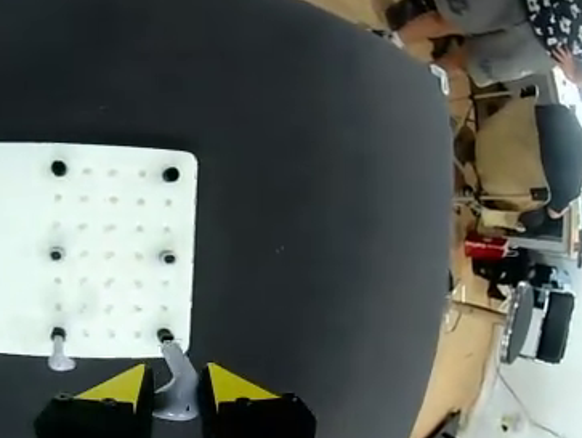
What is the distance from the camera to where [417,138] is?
39.9 cm

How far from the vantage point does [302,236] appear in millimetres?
302

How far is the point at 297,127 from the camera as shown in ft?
0.983

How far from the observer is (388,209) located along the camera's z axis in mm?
365

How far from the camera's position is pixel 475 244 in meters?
1.691

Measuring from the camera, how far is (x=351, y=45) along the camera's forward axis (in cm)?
34.4

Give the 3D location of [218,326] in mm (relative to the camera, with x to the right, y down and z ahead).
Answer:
(-56, 87, 262)

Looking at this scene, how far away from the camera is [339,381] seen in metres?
0.336

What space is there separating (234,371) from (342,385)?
13.7cm

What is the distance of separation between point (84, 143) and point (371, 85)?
0.975 feet

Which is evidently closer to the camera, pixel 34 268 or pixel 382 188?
pixel 34 268

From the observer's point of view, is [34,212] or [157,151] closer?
[34,212]

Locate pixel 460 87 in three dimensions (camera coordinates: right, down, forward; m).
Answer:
(0.968, -0.697, 1.578)

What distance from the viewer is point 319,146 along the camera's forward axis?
31.3cm

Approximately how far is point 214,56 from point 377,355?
35.0 centimetres

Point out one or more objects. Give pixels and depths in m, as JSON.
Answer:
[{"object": "pale earbud", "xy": [175, 400], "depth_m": 0.086}]

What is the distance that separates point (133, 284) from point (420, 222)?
0.330 m

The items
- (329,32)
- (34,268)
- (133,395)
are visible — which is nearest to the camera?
(133,395)
